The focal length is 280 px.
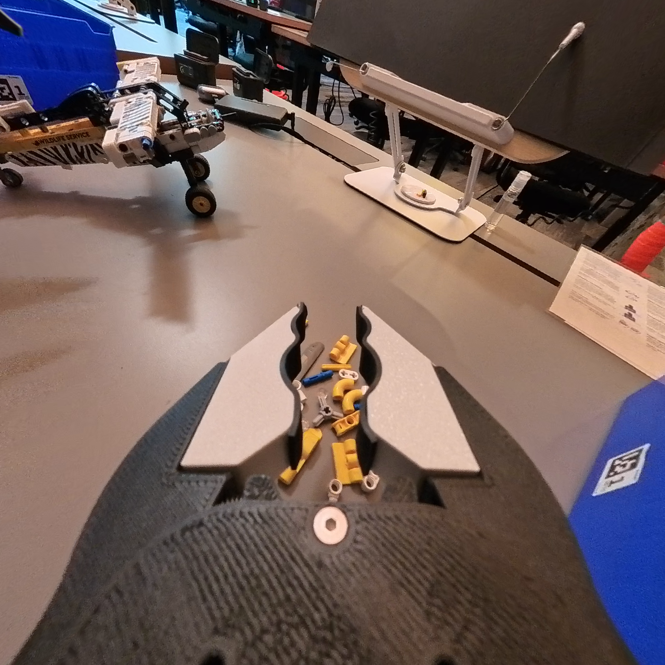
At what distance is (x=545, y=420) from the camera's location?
228mm

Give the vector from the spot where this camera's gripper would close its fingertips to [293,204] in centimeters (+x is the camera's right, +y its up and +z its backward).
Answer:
(-5.3, 15.9, -22.4)

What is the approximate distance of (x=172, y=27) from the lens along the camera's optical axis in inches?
47.15

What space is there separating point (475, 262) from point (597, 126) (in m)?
0.163

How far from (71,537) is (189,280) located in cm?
18.2

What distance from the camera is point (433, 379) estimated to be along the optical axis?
3.45 inches

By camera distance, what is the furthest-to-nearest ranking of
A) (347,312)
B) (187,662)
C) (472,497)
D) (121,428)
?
(347,312) > (121,428) > (472,497) > (187,662)

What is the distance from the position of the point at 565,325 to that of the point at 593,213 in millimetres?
3894

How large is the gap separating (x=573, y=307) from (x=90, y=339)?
500mm

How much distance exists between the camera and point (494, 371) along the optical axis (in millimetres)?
252

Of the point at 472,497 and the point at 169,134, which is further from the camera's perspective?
the point at 169,134

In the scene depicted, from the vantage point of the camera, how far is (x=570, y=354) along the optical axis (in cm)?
29.2

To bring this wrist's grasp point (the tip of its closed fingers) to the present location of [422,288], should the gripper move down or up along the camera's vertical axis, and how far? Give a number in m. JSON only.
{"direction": "up", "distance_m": 0.035}

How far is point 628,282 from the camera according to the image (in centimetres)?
44.3

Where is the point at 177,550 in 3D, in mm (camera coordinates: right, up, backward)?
(-26, -36, -47)

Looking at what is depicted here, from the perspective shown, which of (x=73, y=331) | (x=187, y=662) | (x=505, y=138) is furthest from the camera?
(x=505, y=138)

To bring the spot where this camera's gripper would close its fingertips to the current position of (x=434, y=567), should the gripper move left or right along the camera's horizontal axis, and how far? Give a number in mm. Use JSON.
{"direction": "right", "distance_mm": 16}

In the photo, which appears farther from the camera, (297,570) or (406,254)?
(406,254)

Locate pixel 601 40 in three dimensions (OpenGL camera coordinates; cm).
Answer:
(24.0, 26.1, -24.9)

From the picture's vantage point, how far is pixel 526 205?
172.7 cm

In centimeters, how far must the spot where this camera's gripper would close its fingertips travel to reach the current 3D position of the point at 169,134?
26.2

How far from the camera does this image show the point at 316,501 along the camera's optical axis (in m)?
0.156

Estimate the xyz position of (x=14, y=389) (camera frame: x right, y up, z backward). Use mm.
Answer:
(-182, -33, -160)

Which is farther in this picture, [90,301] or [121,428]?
[90,301]

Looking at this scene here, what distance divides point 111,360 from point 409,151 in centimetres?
372.4

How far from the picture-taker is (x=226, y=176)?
15.29 inches

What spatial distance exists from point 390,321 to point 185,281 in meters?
0.188
